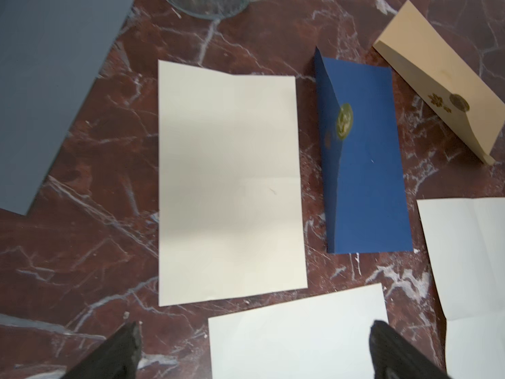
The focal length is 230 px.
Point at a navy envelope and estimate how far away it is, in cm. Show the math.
Pixel: (366, 208)
Edges: (356, 63), (370, 252)
Size in pixels = √((370 - 356)² + (252 - 63)²) = 190 px
Real size ≈ 21.9 cm
Distance from the camera = focal length · real size / size in pixels = 230 · 21.9 / 190 = 26.5 cm
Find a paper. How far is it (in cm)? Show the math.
Pixel: (232, 250)
Edges: (231, 75), (233, 297)
Size in pixels = √((233 - 231)² + (297 - 75)²) = 222 px
Real size ≈ 21.0 cm
Distance from the camera = focal length · real size / size in pixels = 230 · 21.0 / 222 = 21.8 cm
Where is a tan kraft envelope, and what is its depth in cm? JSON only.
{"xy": [463, 101], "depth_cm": 24.6}
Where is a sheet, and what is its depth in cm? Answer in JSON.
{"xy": [291, 357], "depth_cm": 21.7}
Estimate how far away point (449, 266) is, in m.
0.27
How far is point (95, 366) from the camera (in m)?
0.07
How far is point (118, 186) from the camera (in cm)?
20.3
